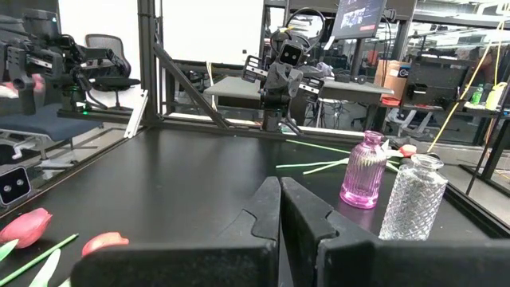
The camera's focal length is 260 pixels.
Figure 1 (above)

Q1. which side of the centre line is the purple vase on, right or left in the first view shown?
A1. right

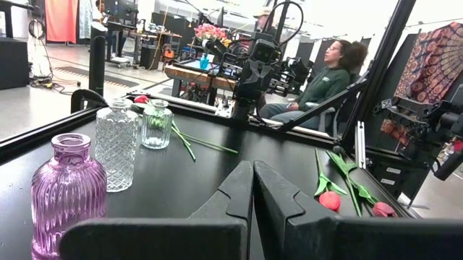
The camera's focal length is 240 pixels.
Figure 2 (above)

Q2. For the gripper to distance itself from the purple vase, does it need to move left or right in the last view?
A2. right

